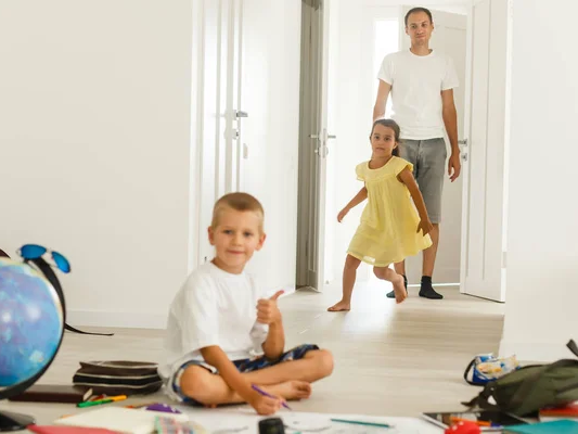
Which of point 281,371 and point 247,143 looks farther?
point 247,143

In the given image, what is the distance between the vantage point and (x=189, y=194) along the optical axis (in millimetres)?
4366

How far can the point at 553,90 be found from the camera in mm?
3664

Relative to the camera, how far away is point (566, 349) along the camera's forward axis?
364 cm

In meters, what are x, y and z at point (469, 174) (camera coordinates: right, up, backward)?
(1.32, 0.31, -6.72)

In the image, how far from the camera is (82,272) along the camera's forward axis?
4.43m

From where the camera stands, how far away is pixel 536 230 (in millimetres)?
3674

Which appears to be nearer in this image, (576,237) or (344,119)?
(576,237)

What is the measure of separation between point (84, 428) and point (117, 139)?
2.40 metres

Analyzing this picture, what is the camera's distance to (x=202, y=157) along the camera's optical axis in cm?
457

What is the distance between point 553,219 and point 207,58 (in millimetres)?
1929

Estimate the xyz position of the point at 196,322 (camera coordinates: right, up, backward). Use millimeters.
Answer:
(-251, -288, -2504)

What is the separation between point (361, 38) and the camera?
27.4 ft

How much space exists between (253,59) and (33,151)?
161cm

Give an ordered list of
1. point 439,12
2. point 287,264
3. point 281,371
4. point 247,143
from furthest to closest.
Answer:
point 439,12
point 287,264
point 247,143
point 281,371

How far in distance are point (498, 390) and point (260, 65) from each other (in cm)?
354

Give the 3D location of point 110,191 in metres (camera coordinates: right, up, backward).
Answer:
(-0.86, 0.12, -4.41)

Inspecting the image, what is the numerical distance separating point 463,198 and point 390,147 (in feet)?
5.06

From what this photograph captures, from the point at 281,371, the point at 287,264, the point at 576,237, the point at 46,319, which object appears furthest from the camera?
the point at 287,264

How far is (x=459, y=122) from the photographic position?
315 inches

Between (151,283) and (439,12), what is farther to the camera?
(439,12)

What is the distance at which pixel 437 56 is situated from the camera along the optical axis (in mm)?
6354

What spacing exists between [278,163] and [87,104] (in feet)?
6.67
